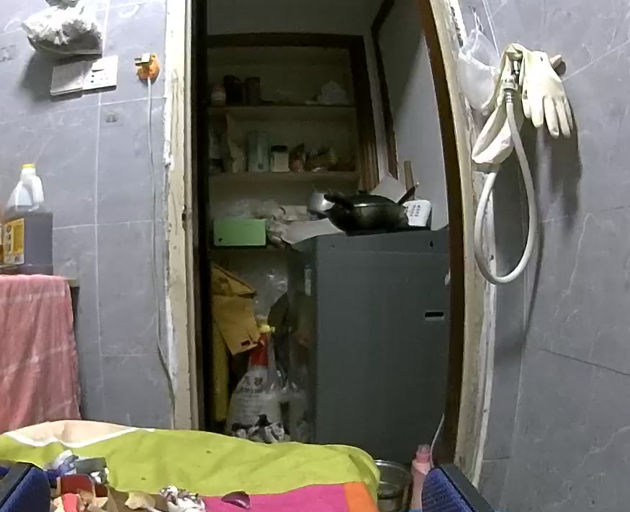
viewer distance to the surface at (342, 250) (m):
1.3
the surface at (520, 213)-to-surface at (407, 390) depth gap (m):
0.4
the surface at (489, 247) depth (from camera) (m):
1.0
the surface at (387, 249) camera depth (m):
1.4
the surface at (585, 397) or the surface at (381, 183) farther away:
surface at (381, 183)
